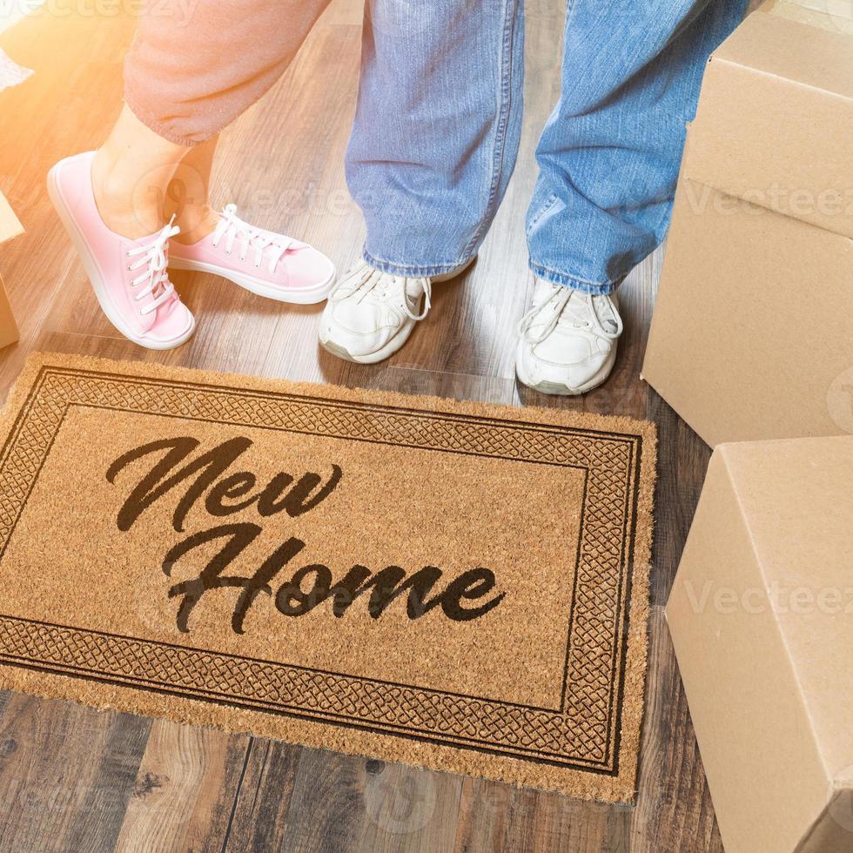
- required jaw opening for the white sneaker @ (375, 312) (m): 0.106
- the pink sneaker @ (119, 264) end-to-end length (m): 0.253
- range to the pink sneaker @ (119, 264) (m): 1.629
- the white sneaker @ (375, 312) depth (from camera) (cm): 158.3
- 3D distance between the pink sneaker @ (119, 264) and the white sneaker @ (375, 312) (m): 0.304
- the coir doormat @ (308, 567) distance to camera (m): 1.430
